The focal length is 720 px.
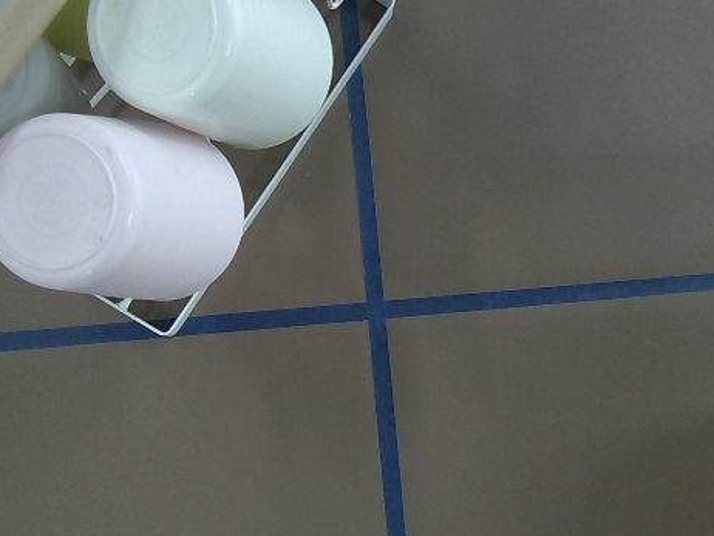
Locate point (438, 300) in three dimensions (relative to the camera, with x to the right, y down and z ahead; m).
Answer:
(0.045, 0.018, 0.400)

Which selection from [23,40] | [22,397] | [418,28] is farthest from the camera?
[418,28]

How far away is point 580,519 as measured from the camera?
38.7cm

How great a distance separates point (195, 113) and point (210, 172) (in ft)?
0.090

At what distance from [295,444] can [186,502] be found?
6.4 cm

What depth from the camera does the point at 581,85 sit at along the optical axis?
1.382 feet

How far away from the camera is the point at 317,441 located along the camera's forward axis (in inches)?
15.16

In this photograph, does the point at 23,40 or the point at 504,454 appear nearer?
the point at 23,40

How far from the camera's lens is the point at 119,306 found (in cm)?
38.5

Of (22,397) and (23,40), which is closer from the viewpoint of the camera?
(23,40)

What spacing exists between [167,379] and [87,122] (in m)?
0.184

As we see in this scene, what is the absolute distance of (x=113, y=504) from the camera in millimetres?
375

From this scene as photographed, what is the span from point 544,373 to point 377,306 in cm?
10.0

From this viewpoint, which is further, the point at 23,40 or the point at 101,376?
the point at 101,376

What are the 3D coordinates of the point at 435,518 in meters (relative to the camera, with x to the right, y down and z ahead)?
(0.042, 0.135, 0.383)

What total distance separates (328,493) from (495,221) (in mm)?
176

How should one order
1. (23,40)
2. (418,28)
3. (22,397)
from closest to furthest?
(23,40)
(22,397)
(418,28)

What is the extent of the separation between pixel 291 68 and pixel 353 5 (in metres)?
0.158

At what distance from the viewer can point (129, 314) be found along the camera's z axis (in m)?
0.378

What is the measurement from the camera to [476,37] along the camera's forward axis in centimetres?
42.1

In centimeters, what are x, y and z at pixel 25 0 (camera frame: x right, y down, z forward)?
(-10.4, -8.4, 23.0)

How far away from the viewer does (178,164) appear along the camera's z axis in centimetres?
26.2

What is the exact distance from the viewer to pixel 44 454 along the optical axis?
0.376 metres
